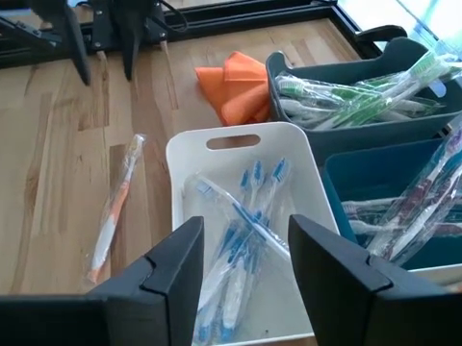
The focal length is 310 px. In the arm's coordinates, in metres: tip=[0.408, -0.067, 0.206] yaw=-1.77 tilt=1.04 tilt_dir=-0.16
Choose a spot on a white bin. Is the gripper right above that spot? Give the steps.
White bin: pixel (276, 322)
Spot straight below the gripper: (250, 341)
Offset right in the picture ≈ 0.024 m
Offset up in the picture ≈ 0.014 m
Picture right, in the arm's axes = (cos(yaw), sin(yaw)) = (cos(-1.77), sin(-1.77)) = (-0.198, -0.980)
Picture up, in the arm's axes = (-sin(yaw), cos(yaw)) = (0.980, -0.198)
Move = offset right × picture right + offset up × picture up = 0.024 × (-0.198, -0.980) + 0.014 × (0.980, -0.198) = (0.009, -0.026) m
Goal = tip + move = (0.408, -0.067) + (0.009, -0.026) = (0.417, -0.093) m
Distance to move = √(0.009² + (-0.026)²) = 0.028 m
Lined up (within 0.02 m)? 0.028 ≥ 0.02, so no
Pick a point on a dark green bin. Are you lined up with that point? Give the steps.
Dark green bin: pixel (336, 140)
Spot straight below the gripper: (250, 341)
Offset right in the picture ≈ 0.096 m
Offset up in the picture ≈ 0.168 m
Picture right, in the arm's axes = (cos(yaw), sin(yaw)) = (cos(-1.77), sin(-1.77)) = (-0.198, -0.980)
Picture up, in the arm's axes = (-sin(yaw), cos(yaw)) = (0.980, -0.198)
Move = offset right × picture right + offset up × picture up = 0.096 × (-0.198, -0.980) + 0.168 × (0.980, -0.198) = (0.146, -0.127) m
Goal = tip + move = (0.408, -0.067) + (0.146, -0.127) = (0.554, -0.194) m
Distance to move = √(0.146² + (-0.127)²) = 0.194 m
Lined up (within 0.02 m)? 0.194 ≥ 0.02, so no
